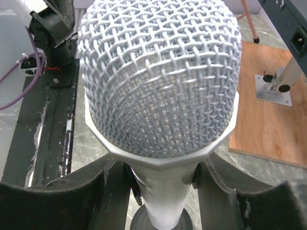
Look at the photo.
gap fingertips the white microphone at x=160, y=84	9.5 centimetres
